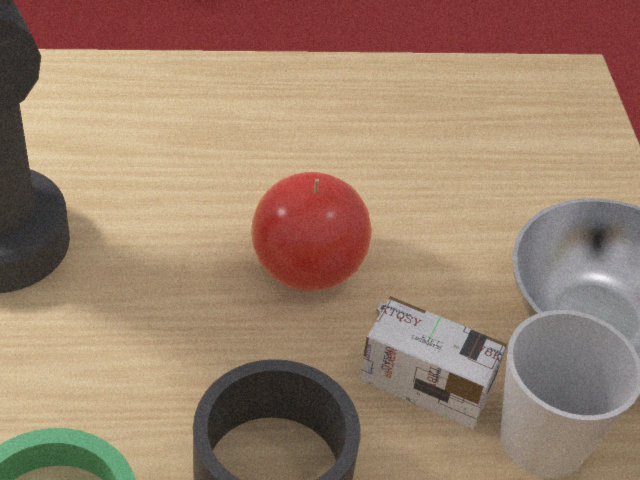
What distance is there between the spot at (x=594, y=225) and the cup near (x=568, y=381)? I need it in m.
0.135
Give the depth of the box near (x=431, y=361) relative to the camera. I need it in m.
0.649
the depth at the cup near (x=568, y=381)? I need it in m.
0.670
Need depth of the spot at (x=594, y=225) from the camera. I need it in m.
0.758
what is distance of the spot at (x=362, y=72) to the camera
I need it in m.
0.899
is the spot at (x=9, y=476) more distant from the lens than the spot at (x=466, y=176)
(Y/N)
N
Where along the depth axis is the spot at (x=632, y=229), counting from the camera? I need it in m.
0.754
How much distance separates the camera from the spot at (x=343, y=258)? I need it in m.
0.697
